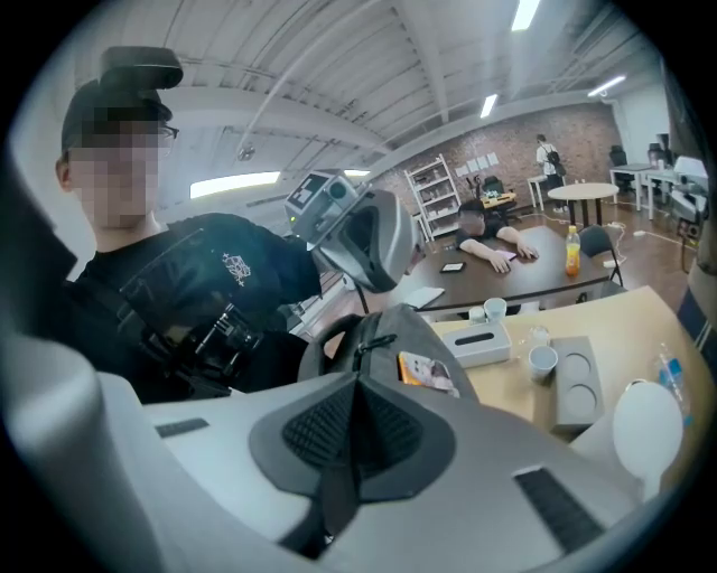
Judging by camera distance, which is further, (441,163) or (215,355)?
(441,163)

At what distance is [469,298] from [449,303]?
0.343ft

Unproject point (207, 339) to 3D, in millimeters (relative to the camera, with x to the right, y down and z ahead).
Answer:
(-188, 70, 164)

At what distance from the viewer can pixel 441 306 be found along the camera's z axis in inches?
31.33

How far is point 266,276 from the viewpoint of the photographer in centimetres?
30.3

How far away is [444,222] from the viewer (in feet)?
12.63

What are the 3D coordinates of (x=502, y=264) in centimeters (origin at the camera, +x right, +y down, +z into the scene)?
(82.8, -11.2, 78.2)

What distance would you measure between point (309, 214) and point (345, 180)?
0.06 meters

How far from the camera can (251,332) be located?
21.5 centimetres

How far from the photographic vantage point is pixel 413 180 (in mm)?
3748

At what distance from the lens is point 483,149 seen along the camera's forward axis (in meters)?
2.70

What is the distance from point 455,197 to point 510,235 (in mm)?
3429

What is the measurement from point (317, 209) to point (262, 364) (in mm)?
227

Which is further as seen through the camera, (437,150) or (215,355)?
(437,150)

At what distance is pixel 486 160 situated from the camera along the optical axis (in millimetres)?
2786

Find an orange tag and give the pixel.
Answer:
(426, 370)

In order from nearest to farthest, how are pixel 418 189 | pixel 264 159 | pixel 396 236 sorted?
pixel 396 236 → pixel 264 159 → pixel 418 189

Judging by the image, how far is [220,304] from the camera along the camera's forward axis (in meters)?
0.20
